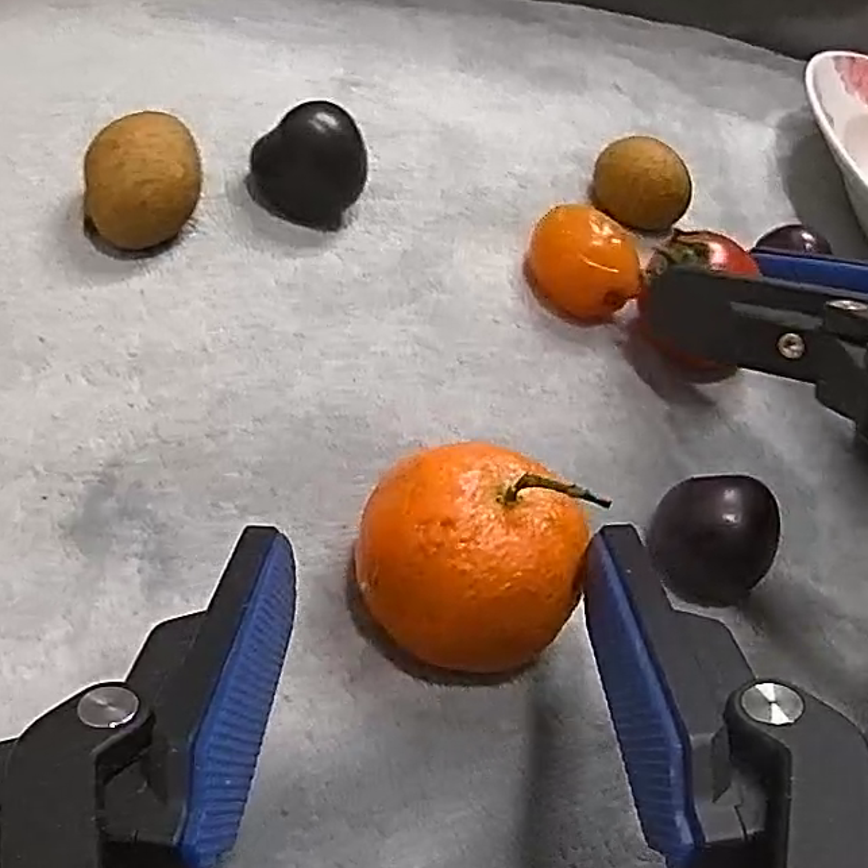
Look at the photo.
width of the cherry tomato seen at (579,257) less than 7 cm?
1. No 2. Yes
2
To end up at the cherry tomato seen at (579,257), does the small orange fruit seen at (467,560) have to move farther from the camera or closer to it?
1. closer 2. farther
2
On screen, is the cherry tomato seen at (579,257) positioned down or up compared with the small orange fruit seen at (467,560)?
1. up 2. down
1
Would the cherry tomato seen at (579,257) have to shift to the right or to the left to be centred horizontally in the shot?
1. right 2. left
2
